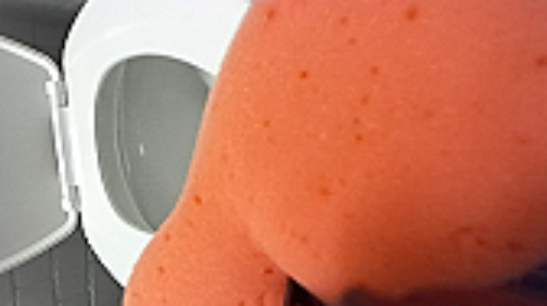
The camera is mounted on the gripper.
### what depth is point column 128, row 236 at
Options: 257 mm | 405 mm
405 mm

### what is distance of point column 34, row 112 to the camera
Options: 436 mm | 1164 mm | 1902 mm | 712 mm
436 mm

### Work out how far point column 118, row 14 is from the camera's viewpoint.
Options: 174 mm | 332 mm
332 mm

### What's the distance to point column 131, row 236 from the camera position?
Options: 192 mm | 133 mm | 402 mm | 278 mm
402 mm

### Is point column 50, row 281 nearer to the camera than point column 66, row 105, or the other way round?
Options: point column 50, row 281 | point column 66, row 105
point column 66, row 105

